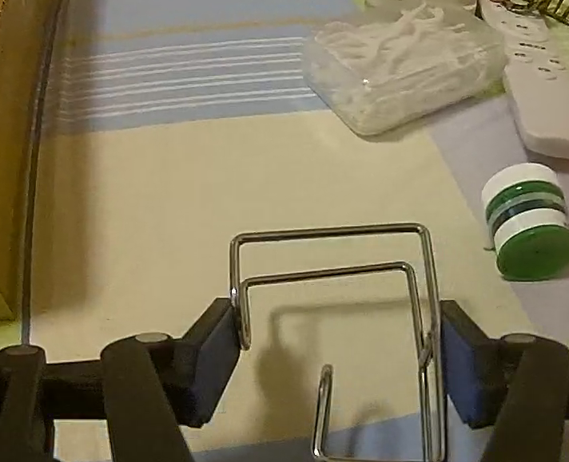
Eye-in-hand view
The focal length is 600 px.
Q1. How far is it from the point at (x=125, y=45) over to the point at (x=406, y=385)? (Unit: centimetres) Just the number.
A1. 22.0

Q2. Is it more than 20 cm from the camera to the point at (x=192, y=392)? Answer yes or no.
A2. No.

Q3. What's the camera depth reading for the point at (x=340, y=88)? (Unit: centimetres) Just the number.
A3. 25.1

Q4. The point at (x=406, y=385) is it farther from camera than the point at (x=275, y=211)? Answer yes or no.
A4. No.

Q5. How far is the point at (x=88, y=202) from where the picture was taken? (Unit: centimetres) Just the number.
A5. 22.7

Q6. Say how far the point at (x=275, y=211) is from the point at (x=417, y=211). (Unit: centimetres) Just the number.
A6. 5.5

